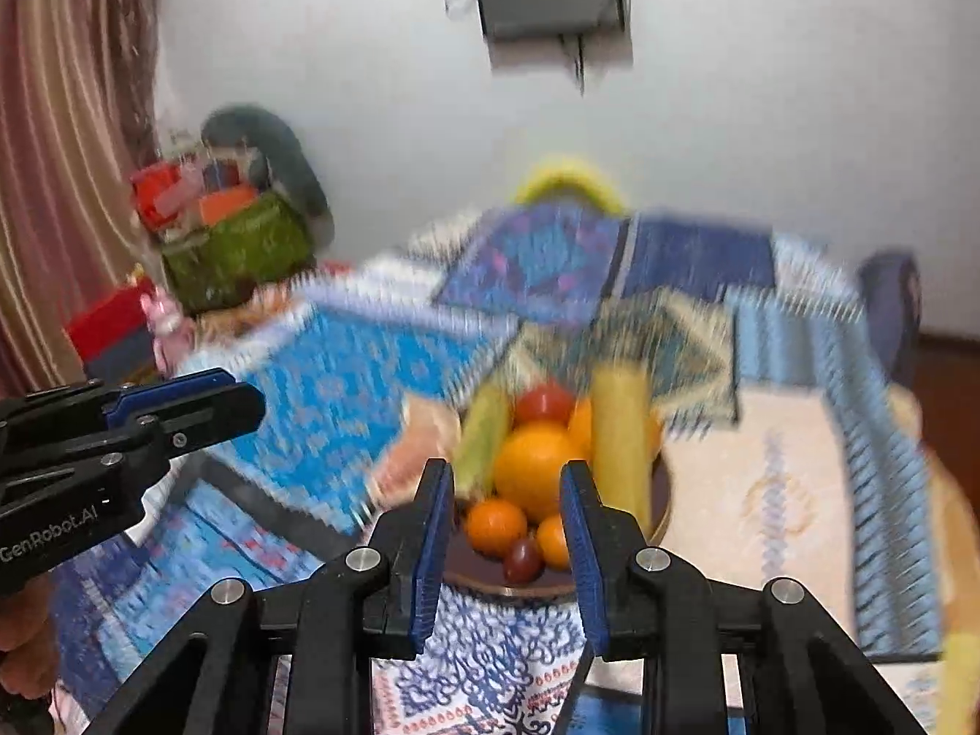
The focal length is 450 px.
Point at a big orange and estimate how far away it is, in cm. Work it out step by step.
Location: (529, 460)
Edge pixels: (517, 505), (555, 423)
Apparent span = √((555 − 517)² + (505 − 423)²) = 90 px
Actual span ≈ 5.4 cm
Distance = focal length × actual span ÷ apparent span = 450 × 5.4 ÷ 90 = 27.0 cm
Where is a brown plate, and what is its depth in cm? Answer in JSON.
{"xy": [472, 572], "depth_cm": 24.1}
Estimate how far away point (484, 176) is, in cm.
134.5
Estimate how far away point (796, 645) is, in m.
0.052
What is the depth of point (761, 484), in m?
0.276
